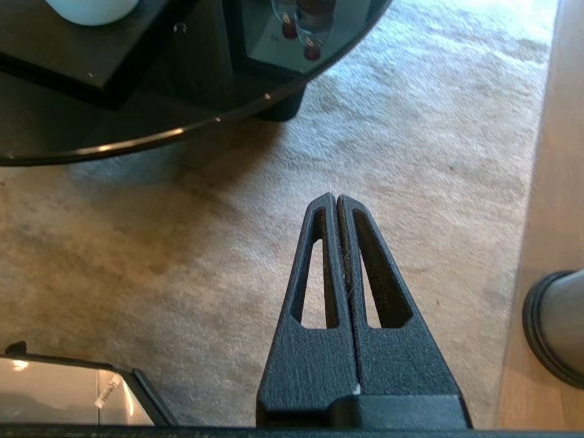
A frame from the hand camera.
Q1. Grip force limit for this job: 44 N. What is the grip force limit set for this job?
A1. The grip force limit is 44 N.

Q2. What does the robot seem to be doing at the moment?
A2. Moving over a rug, gripper empty

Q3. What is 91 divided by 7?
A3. 13

Q4. So how far away from us is the surface at column 404, row 201 in this picture? A rough figure will do.
A4. Roughly 0.85m.

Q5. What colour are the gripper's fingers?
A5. The gripper's fingers are black.

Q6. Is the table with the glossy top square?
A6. No, its edge is curved.

